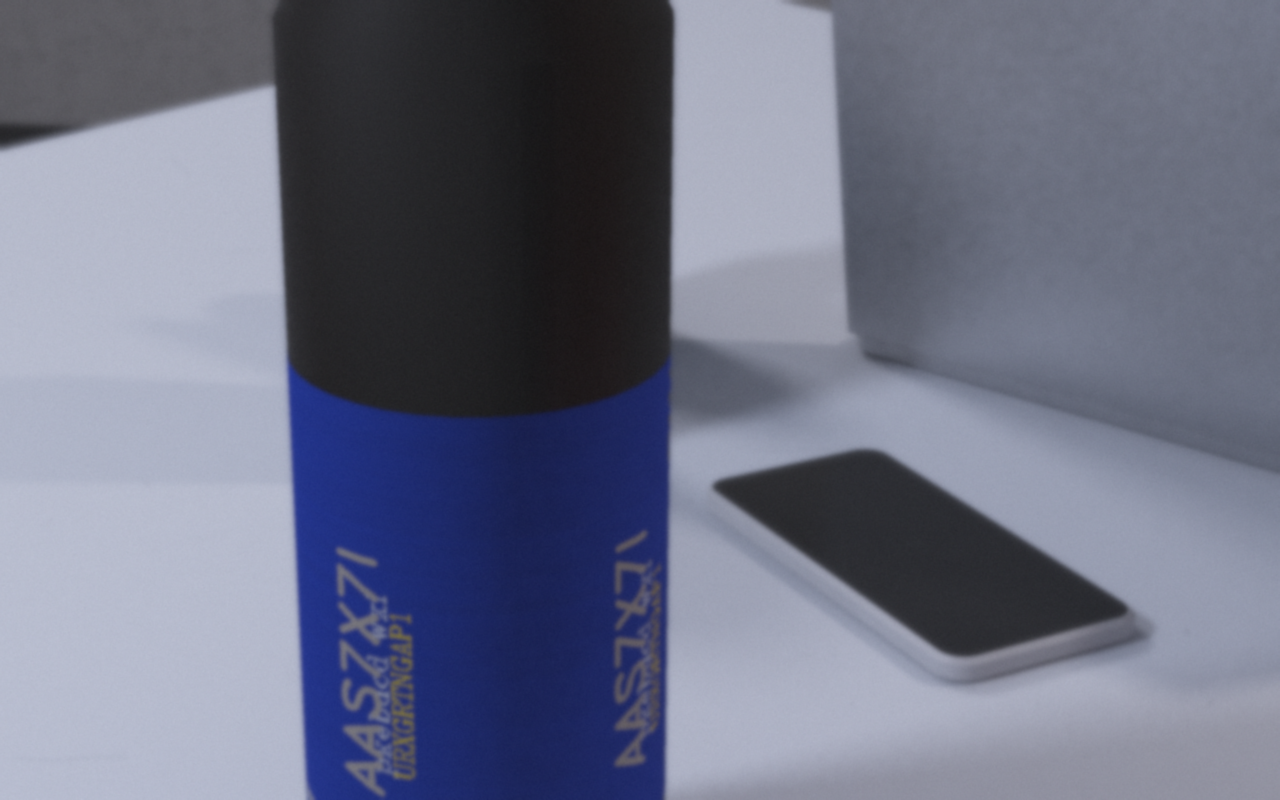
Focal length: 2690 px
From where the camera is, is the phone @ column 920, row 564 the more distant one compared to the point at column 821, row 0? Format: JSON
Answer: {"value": false}
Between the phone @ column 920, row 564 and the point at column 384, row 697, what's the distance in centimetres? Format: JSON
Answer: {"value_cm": 28.4}
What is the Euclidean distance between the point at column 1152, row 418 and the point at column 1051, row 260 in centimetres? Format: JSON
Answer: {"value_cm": 6.7}
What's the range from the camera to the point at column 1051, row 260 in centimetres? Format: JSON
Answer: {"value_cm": 96.1}
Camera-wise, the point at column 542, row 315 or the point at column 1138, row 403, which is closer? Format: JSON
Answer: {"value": "point at column 542, row 315"}
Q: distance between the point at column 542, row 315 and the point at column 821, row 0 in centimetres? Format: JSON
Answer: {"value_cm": 382.1}
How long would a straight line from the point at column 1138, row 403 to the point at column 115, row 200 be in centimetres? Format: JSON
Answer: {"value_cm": 49.4}
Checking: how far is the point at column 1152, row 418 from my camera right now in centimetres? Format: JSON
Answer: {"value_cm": 96.2}
